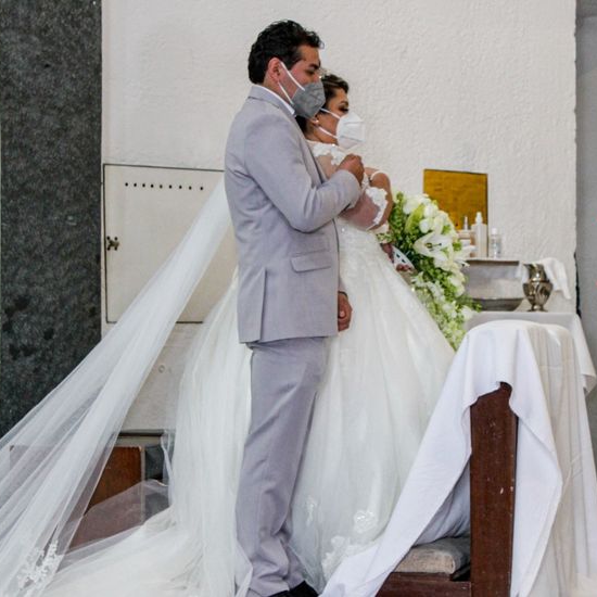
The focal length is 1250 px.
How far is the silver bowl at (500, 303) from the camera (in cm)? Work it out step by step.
Edge pixels: (473, 302), (522, 302)
Real span ≈ 24.4 cm
Span in pixels = 522 - 473 = 49 px
Distance from the camera = focal length · real span / span in pixels = 1250 · 24.4 / 49 = 622.4 cm
